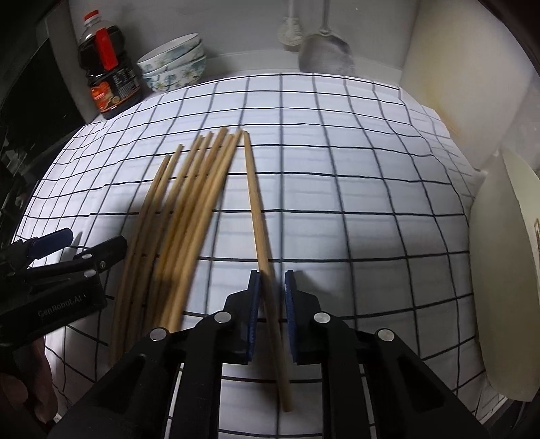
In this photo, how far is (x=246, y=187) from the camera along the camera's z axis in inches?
6.59

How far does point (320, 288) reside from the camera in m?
0.126

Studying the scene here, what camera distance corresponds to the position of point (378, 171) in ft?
0.568

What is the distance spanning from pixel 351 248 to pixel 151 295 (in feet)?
0.480

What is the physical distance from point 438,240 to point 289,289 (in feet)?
0.460

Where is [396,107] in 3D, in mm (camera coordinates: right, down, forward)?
(185, -180, 226)

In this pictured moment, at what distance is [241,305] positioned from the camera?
0.286 feet

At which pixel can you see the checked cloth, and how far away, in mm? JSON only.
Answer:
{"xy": [337, 202], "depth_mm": 158}

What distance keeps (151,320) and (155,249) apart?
0.180ft

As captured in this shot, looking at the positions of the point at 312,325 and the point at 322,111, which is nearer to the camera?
the point at 312,325

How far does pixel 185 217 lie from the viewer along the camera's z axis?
0.496 feet

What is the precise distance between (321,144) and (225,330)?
18.6 centimetres

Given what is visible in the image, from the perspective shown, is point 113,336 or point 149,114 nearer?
point 113,336

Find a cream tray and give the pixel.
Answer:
[506,287]

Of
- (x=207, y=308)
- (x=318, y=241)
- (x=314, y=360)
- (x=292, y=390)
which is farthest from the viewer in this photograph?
(x=318, y=241)

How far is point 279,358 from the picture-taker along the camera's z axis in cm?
10.5

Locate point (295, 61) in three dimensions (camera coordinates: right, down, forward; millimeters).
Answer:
(49, -333, 307)

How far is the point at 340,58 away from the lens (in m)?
0.230

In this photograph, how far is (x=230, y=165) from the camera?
7.12 inches
